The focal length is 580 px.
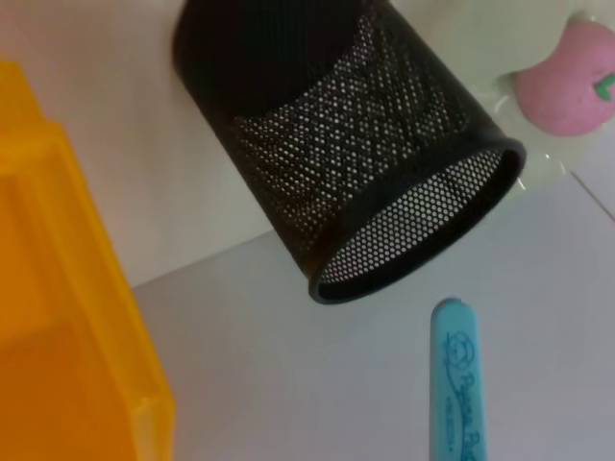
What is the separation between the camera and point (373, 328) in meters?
0.352

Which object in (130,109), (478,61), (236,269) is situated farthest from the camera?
(236,269)

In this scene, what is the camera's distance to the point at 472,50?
26.8 centimetres

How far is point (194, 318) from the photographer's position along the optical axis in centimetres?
33.8

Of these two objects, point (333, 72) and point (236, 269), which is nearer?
point (333, 72)

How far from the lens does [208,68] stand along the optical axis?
0.199 m

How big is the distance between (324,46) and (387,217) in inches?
2.76

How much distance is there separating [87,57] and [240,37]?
0.170ft

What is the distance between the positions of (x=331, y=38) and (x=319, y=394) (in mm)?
211

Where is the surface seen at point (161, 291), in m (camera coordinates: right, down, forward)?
(-0.089, 0.035, 0.342)

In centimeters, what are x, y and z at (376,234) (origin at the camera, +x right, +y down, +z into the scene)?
(2.3, 0.1, 21.9)

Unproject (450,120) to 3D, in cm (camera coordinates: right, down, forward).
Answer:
(3.8, -3.1, 16.2)

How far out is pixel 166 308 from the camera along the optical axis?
338mm

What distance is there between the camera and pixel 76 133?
0.719ft

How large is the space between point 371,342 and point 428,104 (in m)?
0.208

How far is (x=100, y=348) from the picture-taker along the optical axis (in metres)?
0.133

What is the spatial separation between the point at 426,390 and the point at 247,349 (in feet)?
0.347

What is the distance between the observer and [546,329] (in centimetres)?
37.0

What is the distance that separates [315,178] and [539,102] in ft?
0.722

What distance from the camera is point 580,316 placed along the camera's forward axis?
379 mm

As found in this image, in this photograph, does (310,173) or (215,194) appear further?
(215,194)

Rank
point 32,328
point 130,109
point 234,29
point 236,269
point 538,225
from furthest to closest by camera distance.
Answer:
point 538,225, point 236,269, point 32,328, point 130,109, point 234,29
